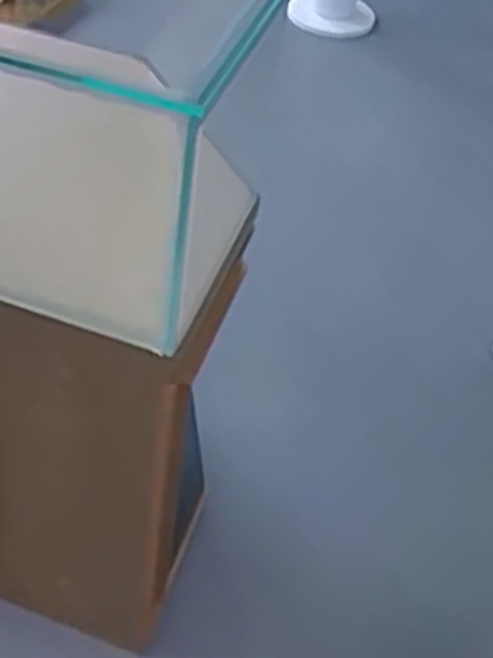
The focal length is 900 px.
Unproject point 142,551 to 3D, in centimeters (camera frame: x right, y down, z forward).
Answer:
(-14.4, 30.3, 125.4)

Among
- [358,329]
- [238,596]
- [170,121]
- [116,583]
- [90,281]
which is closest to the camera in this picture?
[170,121]

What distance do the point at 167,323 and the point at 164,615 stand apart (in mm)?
728

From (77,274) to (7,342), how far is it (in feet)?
0.499

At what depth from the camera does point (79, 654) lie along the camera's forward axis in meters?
1.386

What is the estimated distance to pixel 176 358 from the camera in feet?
3.092

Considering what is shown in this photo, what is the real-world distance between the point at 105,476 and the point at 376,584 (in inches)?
26.56

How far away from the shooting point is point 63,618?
1379mm

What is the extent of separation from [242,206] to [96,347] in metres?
0.280

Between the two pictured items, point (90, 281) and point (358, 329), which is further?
point (358, 329)

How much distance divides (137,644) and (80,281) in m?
0.693

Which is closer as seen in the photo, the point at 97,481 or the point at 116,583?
the point at 97,481

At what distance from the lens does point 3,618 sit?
1406mm

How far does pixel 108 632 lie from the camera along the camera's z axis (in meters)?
1.368

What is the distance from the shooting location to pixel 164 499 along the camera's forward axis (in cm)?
116.3

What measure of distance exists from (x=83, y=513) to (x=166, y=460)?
174mm

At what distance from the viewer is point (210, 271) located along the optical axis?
1.031 meters

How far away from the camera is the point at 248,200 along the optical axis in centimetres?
112.1

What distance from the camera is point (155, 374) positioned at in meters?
0.952

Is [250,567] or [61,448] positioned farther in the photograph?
[250,567]

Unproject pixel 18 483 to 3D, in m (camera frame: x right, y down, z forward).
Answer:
(-0.303, 0.204, 1.192)

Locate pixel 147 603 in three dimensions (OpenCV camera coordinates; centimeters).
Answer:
(-14.8, 39.9, 134.6)

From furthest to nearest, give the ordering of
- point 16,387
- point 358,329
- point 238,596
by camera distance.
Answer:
1. point 358,329
2. point 238,596
3. point 16,387
